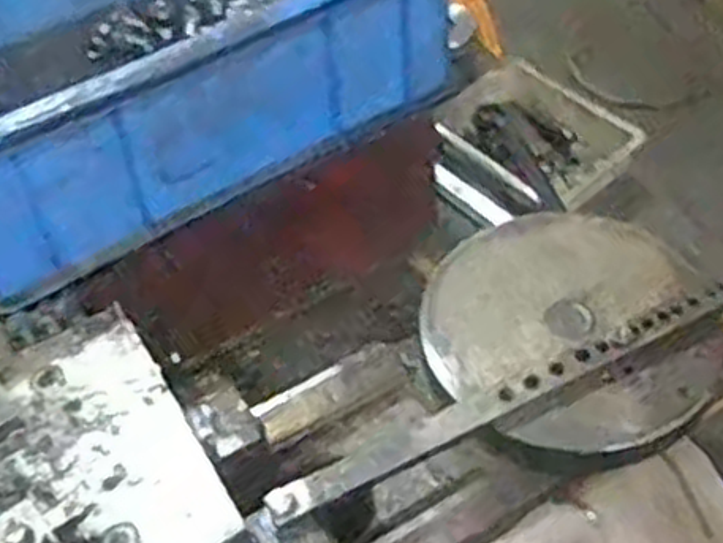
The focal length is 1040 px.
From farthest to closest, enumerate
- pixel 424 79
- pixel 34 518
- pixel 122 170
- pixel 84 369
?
pixel 424 79 > pixel 122 170 > pixel 84 369 > pixel 34 518

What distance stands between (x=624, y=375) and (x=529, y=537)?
124 mm

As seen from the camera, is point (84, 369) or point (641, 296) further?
point (641, 296)

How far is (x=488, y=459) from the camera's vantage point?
651 mm

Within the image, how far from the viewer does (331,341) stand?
86.9 cm

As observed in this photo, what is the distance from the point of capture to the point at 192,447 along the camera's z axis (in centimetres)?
57.9

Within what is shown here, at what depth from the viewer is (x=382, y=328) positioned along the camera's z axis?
34.79 inches

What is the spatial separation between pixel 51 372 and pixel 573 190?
0.50 meters

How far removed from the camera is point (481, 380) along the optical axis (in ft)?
2.14

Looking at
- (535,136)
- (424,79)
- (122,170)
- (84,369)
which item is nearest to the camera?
(84,369)

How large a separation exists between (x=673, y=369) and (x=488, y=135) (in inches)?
16.00

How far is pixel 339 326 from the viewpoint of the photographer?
874mm

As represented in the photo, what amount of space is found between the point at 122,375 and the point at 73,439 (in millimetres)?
45

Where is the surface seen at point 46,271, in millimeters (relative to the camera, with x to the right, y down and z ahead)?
(-206, -1, 696)

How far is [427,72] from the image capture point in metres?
0.81

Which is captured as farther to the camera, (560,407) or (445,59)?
(445,59)

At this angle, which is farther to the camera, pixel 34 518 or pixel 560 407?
pixel 560 407

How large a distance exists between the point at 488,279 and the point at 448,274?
2.7cm

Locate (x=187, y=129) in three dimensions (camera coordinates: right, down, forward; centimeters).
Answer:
(-11.5, -9.5, 69.0)

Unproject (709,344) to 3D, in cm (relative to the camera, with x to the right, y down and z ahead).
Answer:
(22.1, 4.6, 65.4)

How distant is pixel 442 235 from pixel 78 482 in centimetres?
44.8

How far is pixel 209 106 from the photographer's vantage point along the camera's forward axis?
2.271ft

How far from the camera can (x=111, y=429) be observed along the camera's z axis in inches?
23.31
